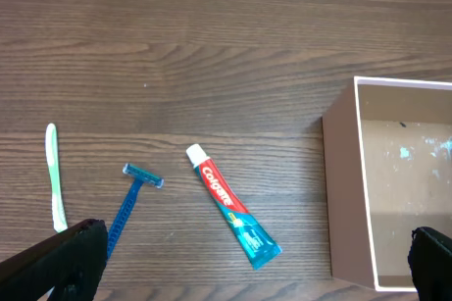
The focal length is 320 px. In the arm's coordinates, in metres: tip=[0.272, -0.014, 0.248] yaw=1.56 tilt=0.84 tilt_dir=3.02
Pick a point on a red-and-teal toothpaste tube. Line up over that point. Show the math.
Red-and-teal toothpaste tube: pixel (259, 245)
Where the gripper would land: (225, 246)
Error right in the image ≈ 0.034 m
Error up in the image ≈ 0.001 m
Image right, in the arm's axes = (cos(yaw), sin(yaw)) = (cos(1.56), sin(1.56)) = (0.011, 1.000)
Image up, in the arm's axes = (-sin(yaw), cos(yaw)) = (-1.000, 0.011)
Move = error right × image right + error up × image up = 0.034 × (0.011, 1.000) + 0.001 × (-1.000, 0.011) = (-0.001, 0.034) m
Target = tip + move = (0.272, -0.014) + (-0.001, 0.034) = (0.271, 0.020) m
Distance to move = √((-0.001)² + 0.034²) = 0.034 m
Lined up before moving (within 0.02 m)? 0.034 ≥ 0.02, so no
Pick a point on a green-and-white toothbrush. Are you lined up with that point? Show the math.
Green-and-white toothbrush: pixel (56, 194)
Where the gripper would land: (225, 246)
Error right in the image ≈ -0.176 m
Error up in the image ≈ 0.048 m
Image right, in the arm's axes = (cos(yaw), sin(yaw)) = (cos(1.56), sin(1.56)) = (0.011, 1.000)
Image up, in the arm's axes = (-sin(yaw), cos(yaw)) = (-1.000, 0.011)
Move = error right × image right + error up × image up = -0.176 × (0.011, 1.000) + 0.048 × (-1.000, 0.011) = (-0.050, -0.175) m
Target = tip + move = (0.272, -0.014) + (-0.050, -0.175) = (0.222, -0.189) m
Distance to move = √((-0.050)² + (-0.175)²) = 0.182 m
Lined up (within 0.02 m)? 0.182 ≥ 0.02, so no
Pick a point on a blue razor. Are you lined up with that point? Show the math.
Blue razor: pixel (143, 177)
Where the gripper would land: (225, 246)
Error right in the image ≈ -0.088 m
Error up in the image ≈ 0.066 m
Image right, in the arm's axes = (cos(yaw), sin(yaw)) = (cos(1.56), sin(1.56)) = (0.011, 1.000)
Image up, in the arm's axes = (-sin(yaw), cos(yaw)) = (-1.000, 0.011)
Move = error right × image right + error up × image up = -0.088 × (0.011, 1.000) + 0.066 × (-1.000, 0.011) = (-0.067, -0.087) m
Target = tip + move = (0.272, -0.014) + (-0.067, -0.087) = (0.205, -0.101) m
Distance to move = √((-0.067)² + (-0.087)²) = 0.110 m
Lined up (within 0.02 m)? 0.110 ≥ 0.02, so no
